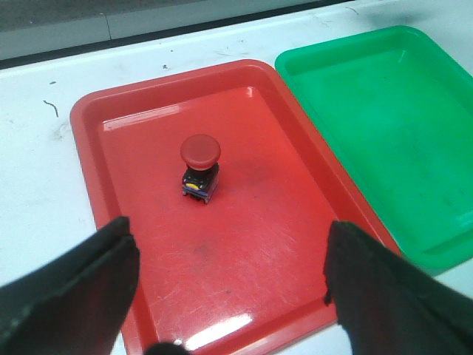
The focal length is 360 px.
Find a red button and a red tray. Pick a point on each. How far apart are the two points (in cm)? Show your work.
Red button: pixel (201, 148), depth: about 34.1 cm
Red tray: pixel (232, 281), depth: about 34.6 cm
Difference across the image: about 13.0 cm
Depth difference = 34.6 - 34.1 = 0.5 cm
Straight-line distance = sqrt(difference across the image^2 + depth difference^2) = sqrt(13.0^2 + 0.5^2) = 13.0 cm
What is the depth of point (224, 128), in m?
0.457
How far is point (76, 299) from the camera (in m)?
0.076
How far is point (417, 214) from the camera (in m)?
0.408
